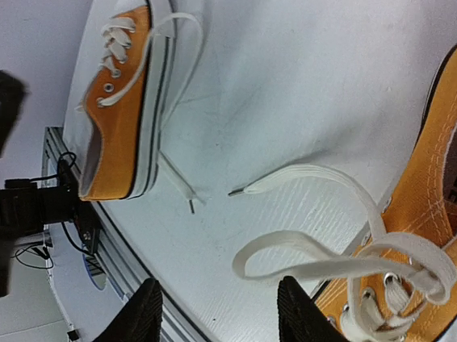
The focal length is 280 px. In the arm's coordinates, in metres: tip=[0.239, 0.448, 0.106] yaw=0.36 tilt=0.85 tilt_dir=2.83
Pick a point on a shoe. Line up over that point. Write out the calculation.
Shoe: at (124, 98)
Spot straight below the gripper: (327, 228)
Error right in the picture ≈ -0.178 m
Error up in the picture ≈ 0.104 m
Picture right, in the arm's axes = (cos(yaw), sin(yaw)) = (cos(0.36), sin(0.36)) = (0.936, 0.352)
Picture up, in the arm's axes = (-sin(yaw), cos(yaw)) = (-0.352, 0.936)
Move = error right × picture right + error up × picture up = -0.178 × (0.936, 0.352) + 0.104 × (-0.352, 0.936) = (-0.203, 0.035) m
Target = tip + move = (0.239, 0.448) + (-0.203, 0.035) = (0.036, 0.483) m
Length of the move = √((-0.203)² + 0.035²) = 0.206 m
Already lined up (within 0.02 m)? 0.206 ≥ 0.02, so no
